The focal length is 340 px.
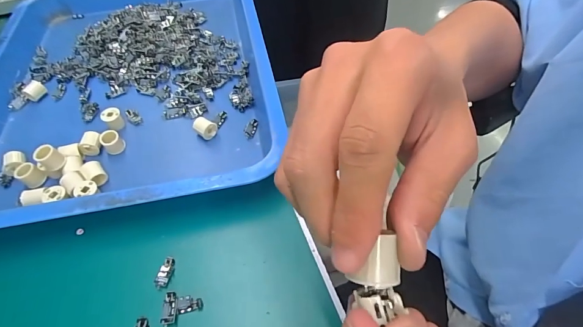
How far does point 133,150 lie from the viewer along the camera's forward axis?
0.368 m

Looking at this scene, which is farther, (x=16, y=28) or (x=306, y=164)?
(x=16, y=28)

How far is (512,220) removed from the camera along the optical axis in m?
0.292

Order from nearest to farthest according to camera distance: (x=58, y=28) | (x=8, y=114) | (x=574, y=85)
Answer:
(x=574, y=85) → (x=8, y=114) → (x=58, y=28)

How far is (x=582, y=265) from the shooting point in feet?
0.657

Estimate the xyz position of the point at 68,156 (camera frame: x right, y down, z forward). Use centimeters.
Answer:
(-22.5, -0.7, 34.3)

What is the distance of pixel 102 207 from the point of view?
0.946 feet

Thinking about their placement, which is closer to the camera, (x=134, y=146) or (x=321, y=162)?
(x=321, y=162)

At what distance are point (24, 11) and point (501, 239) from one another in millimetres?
673

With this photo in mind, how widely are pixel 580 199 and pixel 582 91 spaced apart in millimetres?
74

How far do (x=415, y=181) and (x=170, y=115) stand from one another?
0.327 metres

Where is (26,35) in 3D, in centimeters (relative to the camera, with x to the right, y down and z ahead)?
(-37.6, -18.2, 48.4)

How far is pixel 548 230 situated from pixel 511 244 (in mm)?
35

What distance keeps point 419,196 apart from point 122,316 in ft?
0.856

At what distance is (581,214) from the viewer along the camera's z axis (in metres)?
0.238

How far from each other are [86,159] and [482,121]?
0.412 metres

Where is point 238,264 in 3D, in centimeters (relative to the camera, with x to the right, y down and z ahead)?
(-4.6, 8.8, 29.6)

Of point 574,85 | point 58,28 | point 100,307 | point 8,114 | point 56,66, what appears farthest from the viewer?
point 58,28

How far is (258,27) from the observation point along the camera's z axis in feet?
1.519

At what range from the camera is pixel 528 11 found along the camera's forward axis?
288 millimetres

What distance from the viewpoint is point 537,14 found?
281mm

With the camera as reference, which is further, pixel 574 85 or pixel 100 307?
pixel 100 307

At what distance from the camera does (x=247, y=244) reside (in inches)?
11.94
